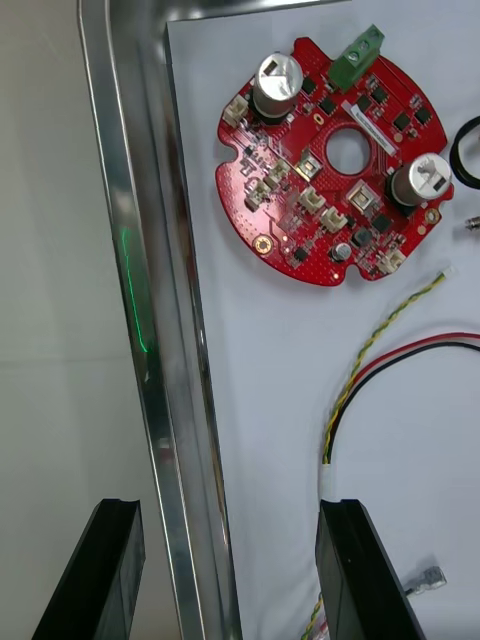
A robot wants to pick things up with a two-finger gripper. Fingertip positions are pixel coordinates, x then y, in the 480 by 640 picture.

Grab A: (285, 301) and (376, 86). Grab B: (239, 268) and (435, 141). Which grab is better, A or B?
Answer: B

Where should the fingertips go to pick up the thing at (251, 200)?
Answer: [[234, 257], [424, 131]]

